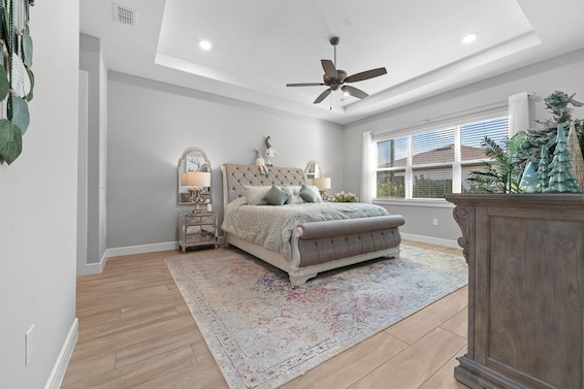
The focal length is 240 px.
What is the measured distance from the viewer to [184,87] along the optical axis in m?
4.15

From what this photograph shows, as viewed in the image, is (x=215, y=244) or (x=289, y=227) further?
(x=215, y=244)

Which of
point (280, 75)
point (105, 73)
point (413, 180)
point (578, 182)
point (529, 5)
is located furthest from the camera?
point (413, 180)

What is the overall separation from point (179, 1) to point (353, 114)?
3.95 m

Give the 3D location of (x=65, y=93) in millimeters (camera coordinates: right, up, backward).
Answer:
(-1263, 562, -1348)

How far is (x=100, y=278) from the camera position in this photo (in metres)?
2.63

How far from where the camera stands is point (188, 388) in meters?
1.17

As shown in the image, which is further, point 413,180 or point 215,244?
point 413,180

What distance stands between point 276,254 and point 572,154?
2.37 metres

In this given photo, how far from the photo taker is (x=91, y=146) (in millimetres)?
2858

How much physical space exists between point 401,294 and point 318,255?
856 mm

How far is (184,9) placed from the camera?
2.65 m

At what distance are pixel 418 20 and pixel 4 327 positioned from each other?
394 cm

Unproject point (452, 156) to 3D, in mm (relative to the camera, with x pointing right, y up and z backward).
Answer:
(2918, 692, -4489)

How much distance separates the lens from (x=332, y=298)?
216 cm

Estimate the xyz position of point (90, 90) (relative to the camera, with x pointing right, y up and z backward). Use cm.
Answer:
(-237, 122, -285)

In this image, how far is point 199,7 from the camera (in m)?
2.63

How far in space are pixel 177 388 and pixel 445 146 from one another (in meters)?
5.18

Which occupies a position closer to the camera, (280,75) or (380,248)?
(380,248)

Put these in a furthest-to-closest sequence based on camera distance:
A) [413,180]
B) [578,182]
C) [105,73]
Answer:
1. [413,180]
2. [105,73]
3. [578,182]

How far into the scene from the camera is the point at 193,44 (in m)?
3.28

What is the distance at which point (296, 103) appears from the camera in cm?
498

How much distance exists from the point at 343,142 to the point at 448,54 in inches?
122
